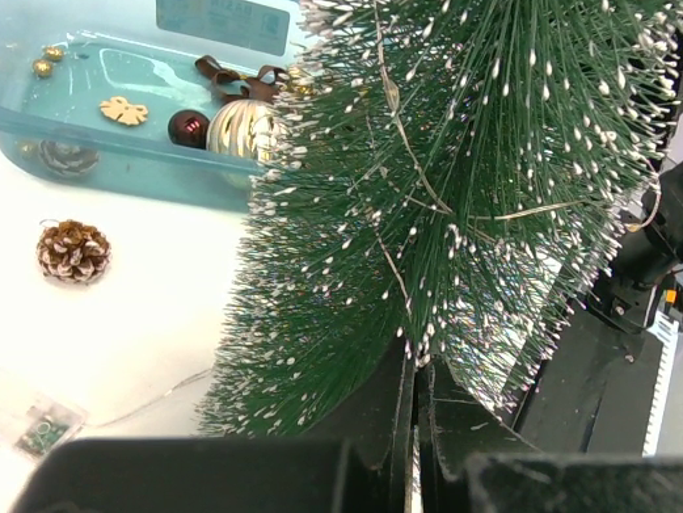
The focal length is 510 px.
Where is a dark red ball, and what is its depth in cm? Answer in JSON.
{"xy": [188, 123], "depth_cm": 43.7}
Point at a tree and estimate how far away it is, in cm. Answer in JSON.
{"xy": [467, 147], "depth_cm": 12.7}
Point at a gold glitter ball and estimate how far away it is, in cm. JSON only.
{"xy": [42, 67], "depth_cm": 43.9}
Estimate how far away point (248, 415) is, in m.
0.177
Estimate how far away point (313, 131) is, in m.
0.134
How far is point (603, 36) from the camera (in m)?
0.115
